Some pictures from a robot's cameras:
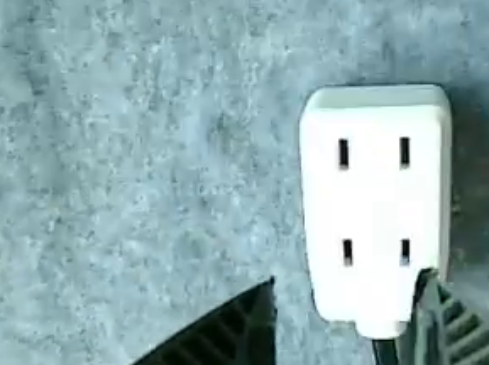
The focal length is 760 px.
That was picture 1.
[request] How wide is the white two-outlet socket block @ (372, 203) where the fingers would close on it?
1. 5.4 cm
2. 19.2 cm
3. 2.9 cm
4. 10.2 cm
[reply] 3
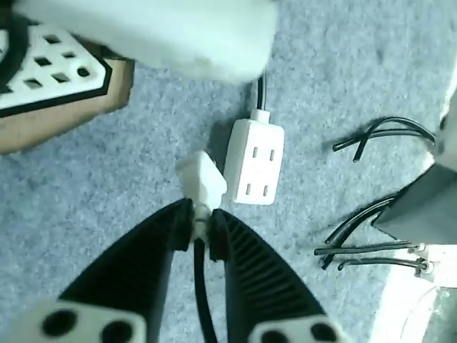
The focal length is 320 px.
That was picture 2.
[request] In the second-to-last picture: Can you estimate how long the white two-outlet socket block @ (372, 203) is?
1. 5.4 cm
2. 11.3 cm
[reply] 1
